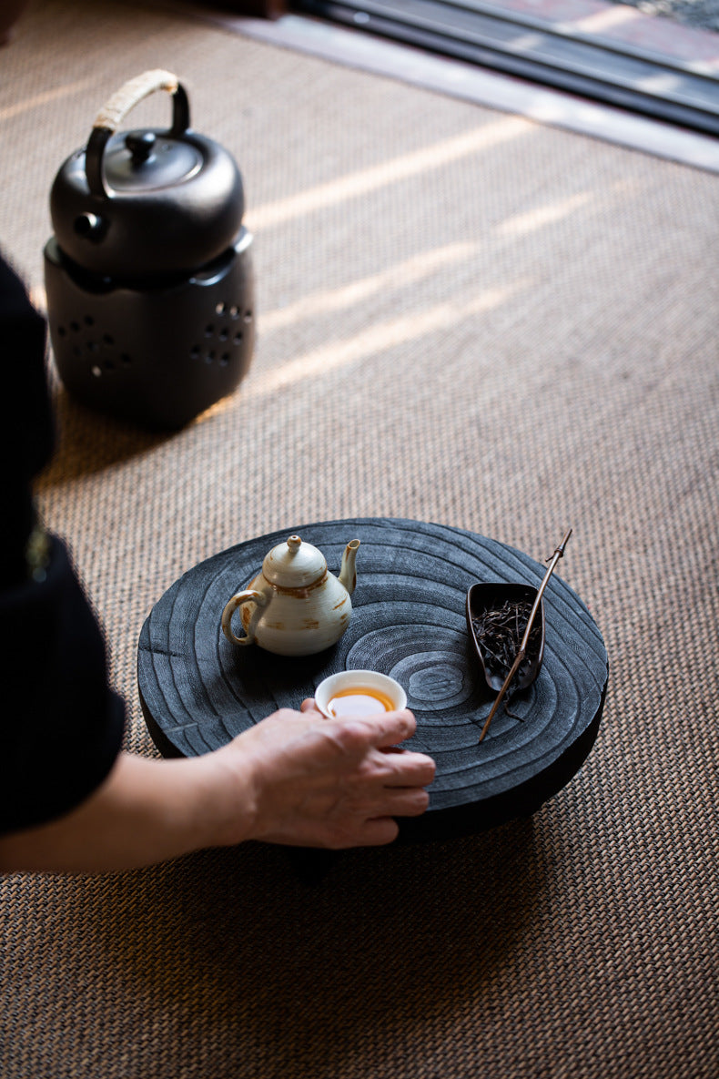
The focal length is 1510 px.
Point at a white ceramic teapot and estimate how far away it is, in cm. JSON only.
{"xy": [294, 601], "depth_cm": 105.3}
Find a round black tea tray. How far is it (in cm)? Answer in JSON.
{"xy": [397, 647], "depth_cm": 109.1}
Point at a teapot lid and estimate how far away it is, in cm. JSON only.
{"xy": [293, 564], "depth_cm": 105.6}
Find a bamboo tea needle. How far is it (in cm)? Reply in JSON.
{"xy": [527, 633], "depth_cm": 105.9}
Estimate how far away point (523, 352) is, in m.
1.64
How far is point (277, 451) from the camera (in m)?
1.50
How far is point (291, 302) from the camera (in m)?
1.70
